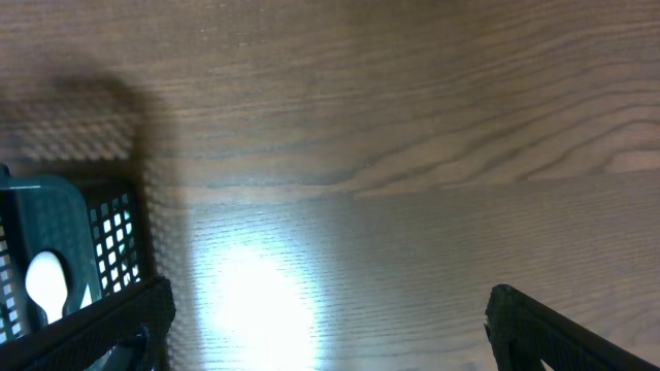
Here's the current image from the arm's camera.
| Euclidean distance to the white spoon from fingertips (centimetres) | 31.8 |
